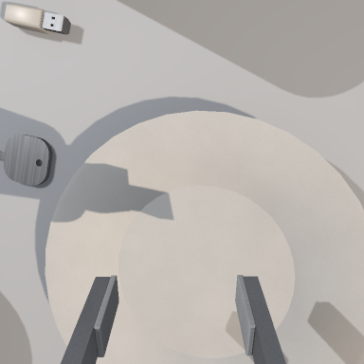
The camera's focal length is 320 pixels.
- What's the z-distance of the plate at pixel (x=208, y=230) from the camera?
(a) 6.6 inches
(b) 11.8 inches
(c) 21.1 inches
- a
- What's the depth of the key at pixel (x=23, y=158) in this frame?
(a) 15.7 inches
(b) 3.4 inches
(c) 7.3 inches
(d) 33.7 inches
- c
- I want to know how far the plug at pixel (x=36, y=19) is from the camera.
(a) 12.7 inches
(b) 6.6 inches
- b
- Measure the plug at pixel (x=36, y=19) to the key at pixel (x=23, y=158), straight line.
(a) 0.7 inches
(b) 2.9 inches
(c) 1.4 inches
- b
- quick check: the spot at pixel (x=36, y=155) or the spot at pixel (x=276, y=215) closer to cam?
(a) the spot at pixel (x=276, y=215)
(b) the spot at pixel (x=36, y=155)
- a
